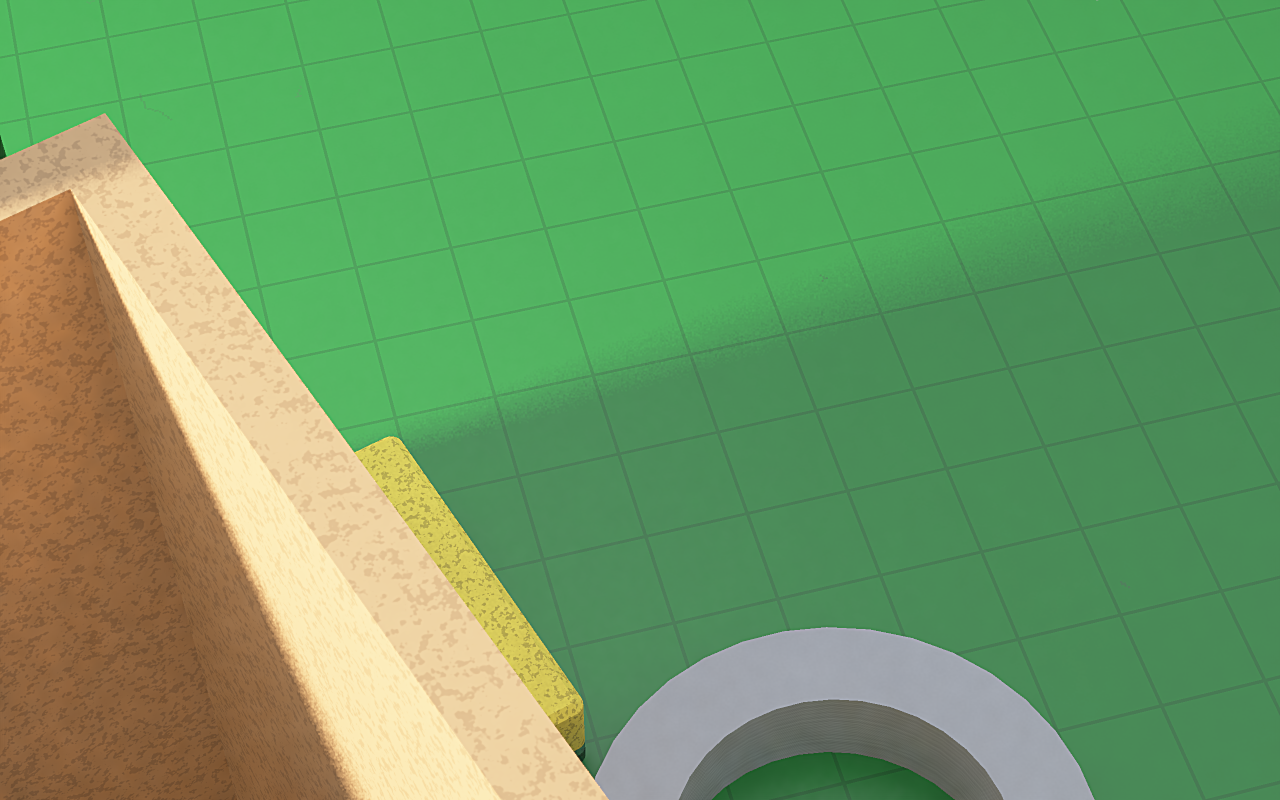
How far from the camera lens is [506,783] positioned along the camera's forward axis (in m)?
0.345

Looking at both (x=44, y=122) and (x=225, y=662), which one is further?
(x=44, y=122)

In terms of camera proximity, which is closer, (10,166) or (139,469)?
(10,166)

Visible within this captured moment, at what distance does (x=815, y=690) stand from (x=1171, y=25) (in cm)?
26.5

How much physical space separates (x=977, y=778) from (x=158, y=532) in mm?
198

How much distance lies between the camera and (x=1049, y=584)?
24.66 inches

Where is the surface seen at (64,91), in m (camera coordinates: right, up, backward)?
(-0.164, 0.088, -0.730)

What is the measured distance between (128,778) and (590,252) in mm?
215

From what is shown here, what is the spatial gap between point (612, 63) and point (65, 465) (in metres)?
0.312

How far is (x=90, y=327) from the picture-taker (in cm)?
43.7

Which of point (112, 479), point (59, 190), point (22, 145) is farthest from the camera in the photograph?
point (22, 145)

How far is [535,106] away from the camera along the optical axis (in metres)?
0.725

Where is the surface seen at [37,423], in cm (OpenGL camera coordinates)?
(-10.5, -0.4, -44.6)

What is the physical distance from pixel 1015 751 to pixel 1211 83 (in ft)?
0.803

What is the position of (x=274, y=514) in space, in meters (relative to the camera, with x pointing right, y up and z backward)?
(-0.056, -0.017, -0.389)

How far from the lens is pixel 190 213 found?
27.62 inches

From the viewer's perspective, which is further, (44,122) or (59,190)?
(44,122)

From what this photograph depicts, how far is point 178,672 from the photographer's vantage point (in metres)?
0.525

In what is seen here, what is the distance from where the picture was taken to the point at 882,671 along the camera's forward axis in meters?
0.584

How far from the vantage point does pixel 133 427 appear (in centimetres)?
46.2

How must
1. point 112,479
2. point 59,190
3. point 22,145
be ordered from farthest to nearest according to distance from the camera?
point 22,145
point 112,479
point 59,190

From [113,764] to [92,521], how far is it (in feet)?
0.267

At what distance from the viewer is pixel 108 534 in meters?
0.480
